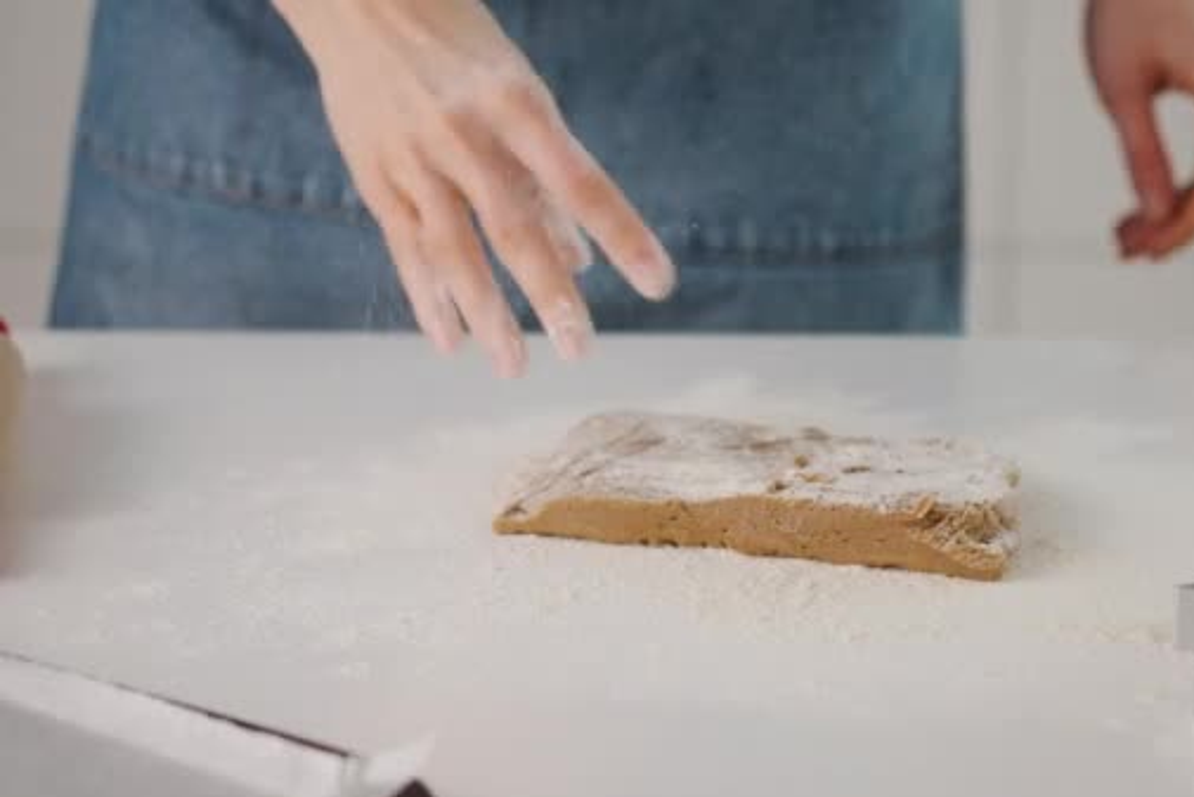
In this photo, does the flour-dusted dough located at (774, 493) lie less than 41 cm from the point the shot was taken from? (yes/no) Answer: No.
Is the spot at pixel (202, 1) more distant from the camera than 72 cm? (yes/no) Answer: Yes.
What distance separates the flour-dusted dough located at (774, 493) from the spot at pixel (72, 597) (centimeters)? Digits only. Answer: 24.4
Depth to the spot at pixel (1091, 483), please. (in centimeters) Digits only. Answer: 107.0
How far into the scene is the spot at pixel (580, 670), counting from the camera (centimeters)? Digits only. Answer: 89.2
What's the range from the camera to the spot at pixel (72, 597) (centimeters)? Digits only. Answer: 95.9
Estimate how far the spot at pixel (580, 670) lies from the spot at pixel (1091, 483) in the physical scene. (in centimeters) Digits only. Answer: 26.3
